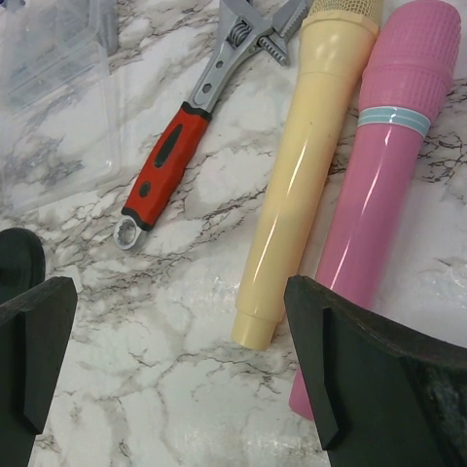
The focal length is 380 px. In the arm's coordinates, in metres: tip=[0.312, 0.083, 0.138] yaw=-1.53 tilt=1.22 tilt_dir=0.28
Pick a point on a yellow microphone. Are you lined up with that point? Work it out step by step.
Yellow microphone: at (341, 28)
Going straight down, the gripper lands at: (275, 305)
Offset right in the image ≈ 0.060 m
Offset up in the image ≈ 0.153 m
Image right, in the arm's axes = (cos(yaw), sin(yaw)) = (cos(-1.53), sin(-1.53)) = (0.041, -0.999)
Image up, in the arm's axes = (-sin(yaw), cos(yaw)) = (0.999, 0.041)
Move = offset right · image right + offset up · image up = 0.060 · (0.041, -0.999) + 0.153 · (0.999, 0.041) = (0.155, -0.054) m
Target = tip + move = (0.312, 0.083) + (0.155, -0.054) = (0.467, 0.029) m
Length of the move = √(0.155² + (-0.054)²) = 0.164 m
Lined up (within 0.02 m)? 0.164 ≥ 0.02, so no
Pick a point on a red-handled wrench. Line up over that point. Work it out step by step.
Red-handled wrench: at (247, 33)
Going straight down, the gripper lands at: (275, 305)
Offset right in the image ≈ -0.009 m
Offset up in the image ≈ 0.210 m
Image right, in the arm's axes = (cos(yaw), sin(yaw)) = (cos(-1.53), sin(-1.53)) = (0.041, -0.999)
Image up, in the arm's axes = (-sin(yaw), cos(yaw)) = (0.999, 0.041)
Move = offset right · image right + offset up · image up = -0.009 · (0.041, -0.999) + 0.210 · (0.999, 0.041) = (0.209, 0.018) m
Target = tip + move = (0.312, 0.083) + (0.209, 0.018) = (0.521, 0.101) m
Length of the move = √(0.209² + 0.018²) = 0.210 m
Lined up before the move (within 0.02 m)? 0.210 ≥ 0.02, so no
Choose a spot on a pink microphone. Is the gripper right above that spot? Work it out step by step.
Pink microphone: at (408, 75)
Going straight down, the gripper lands at: (275, 305)
Offset right in the image ≈ 0.089 m
Offset up in the image ≈ 0.111 m
Image right, in the arm's axes = (cos(yaw), sin(yaw)) = (cos(-1.53), sin(-1.53)) = (0.041, -0.999)
Image up, in the arm's axes = (-sin(yaw), cos(yaw)) = (0.999, 0.041)
Move = offset right · image right + offset up · image up = 0.089 · (0.041, -0.999) + 0.111 · (0.999, 0.041) = (0.115, -0.084) m
Target = tip + move = (0.312, 0.083) + (0.115, -0.084) = (0.427, -0.001) m
Length of the move = √(0.115² + (-0.084)²) = 0.142 m
Lined up (within 0.02 m)? 0.142 ≥ 0.02, so no
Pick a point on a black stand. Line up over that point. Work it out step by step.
Black stand: at (12, 267)
Going straight down, the gripper lands at: (275, 305)
Offset right in the image ≈ -0.288 m
Offset up in the image ≈ 0.057 m
Image right, in the arm's axes = (cos(yaw), sin(yaw)) = (cos(-1.53), sin(-1.53)) = (0.041, -0.999)
Image up, in the arm's axes = (-sin(yaw), cos(yaw)) = (0.999, 0.041)
Move = offset right · image right + offset up · image up = -0.288 · (0.041, -0.999) + 0.057 · (0.999, 0.041) = (0.045, 0.290) m
Target = tip + move = (0.312, 0.083) + (0.045, 0.290) = (0.357, 0.373) m
Length of the move = √(0.045² + 0.290²) = 0.293 m
Lined up before the move (within 0.02 m)? 0.293 ≥ 0.02, so no
